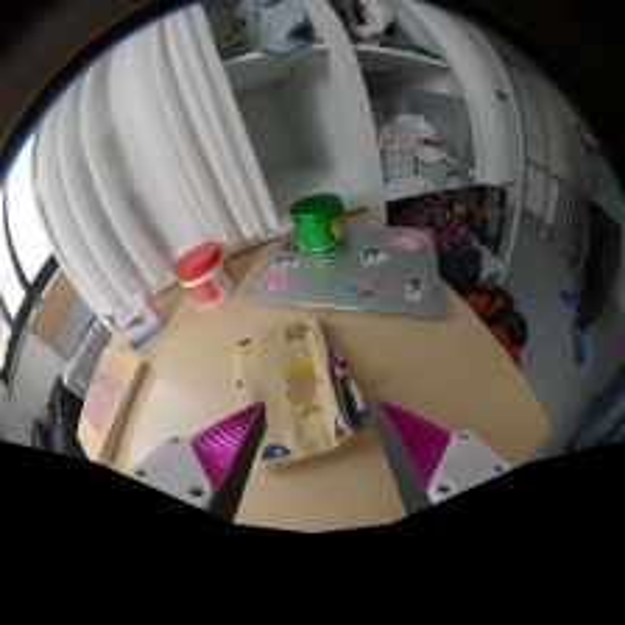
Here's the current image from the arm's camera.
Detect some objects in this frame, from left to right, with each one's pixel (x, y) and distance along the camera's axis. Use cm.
- white jar with red lid: [202, 272], 37.9 cm
- white shelf: [291, 182], 67.5 cm
- yellow fabric pouch: [305, 389], 26.0 cm
- green plastic jar: [319, 224], 37.1 cm
- silver laptop: [383, 269], 36.4 cm
- white shelf: [411, 185], 53.1 cm
- clear plastic bag: [422, 129], 46.9 cm
- colorful patterned bag: [453, 238], 68.9 cm
- white shelf: [489, 266], 94.9 cm
- red and black bag: [495, 308], 88.9 cm

